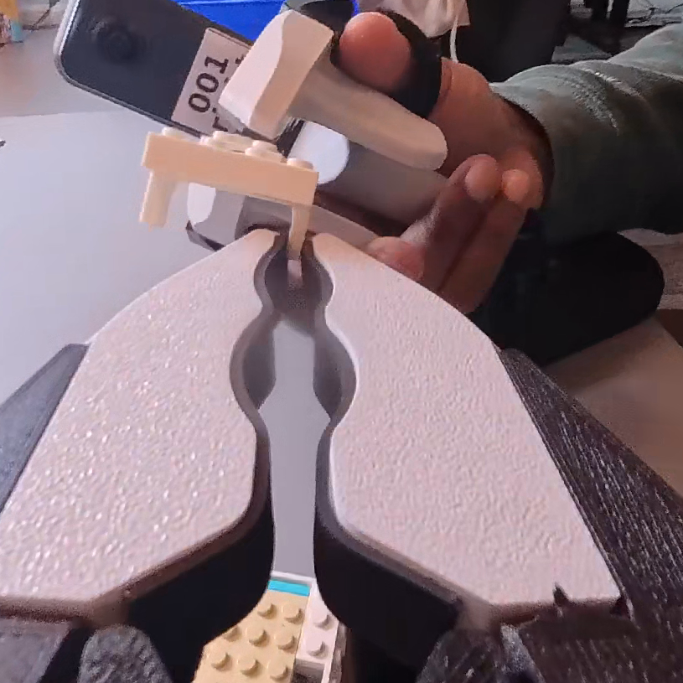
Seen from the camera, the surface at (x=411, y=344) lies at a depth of 9.8 centimeters.
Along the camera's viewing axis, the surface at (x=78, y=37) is 23.6 centimeters out.
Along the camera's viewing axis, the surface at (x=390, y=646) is 7.7 centimeters out.
